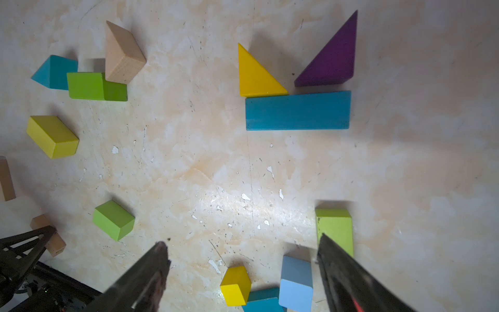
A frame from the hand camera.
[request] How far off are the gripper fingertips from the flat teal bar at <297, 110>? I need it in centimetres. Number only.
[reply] 11.4
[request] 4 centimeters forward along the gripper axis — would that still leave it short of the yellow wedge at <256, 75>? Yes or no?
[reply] Yes
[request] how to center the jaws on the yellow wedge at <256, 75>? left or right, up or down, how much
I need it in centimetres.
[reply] 0.9 right / 7.5 up
